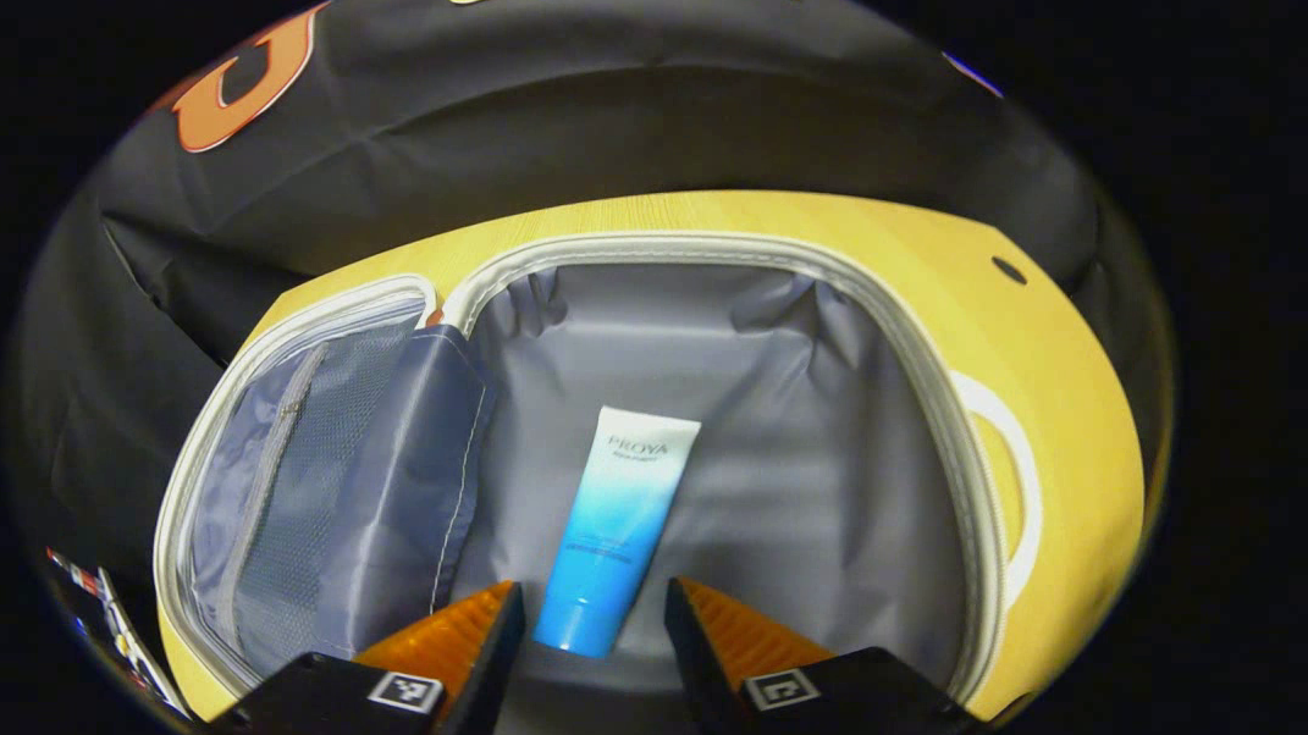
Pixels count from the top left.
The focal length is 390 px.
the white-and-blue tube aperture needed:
3.7 centimetres
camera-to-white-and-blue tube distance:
14.5 centimetres
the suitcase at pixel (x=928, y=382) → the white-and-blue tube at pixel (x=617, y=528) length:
14.7 centimetres
